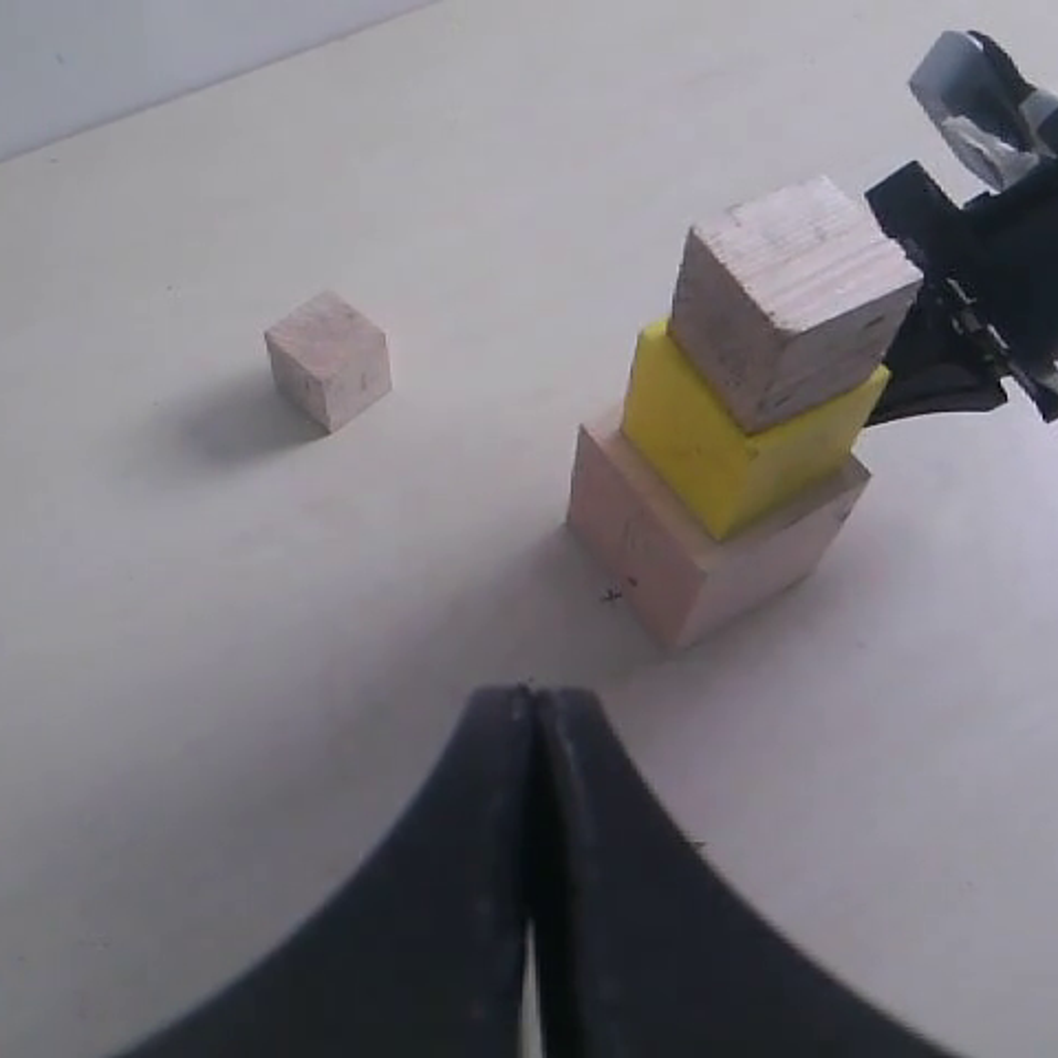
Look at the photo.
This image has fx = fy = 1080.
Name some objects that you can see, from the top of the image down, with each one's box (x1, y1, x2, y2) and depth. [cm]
- wooden block: [670, 179, 921, 432]; 30.9 cm
- wooden block: [264, 291, 392, 432]; 47.4 cm
- yellow block: [622, 320, 888, 540]; 36.2 cm
- wooden block: [566, 412, 868, 648]; 40.8 cm

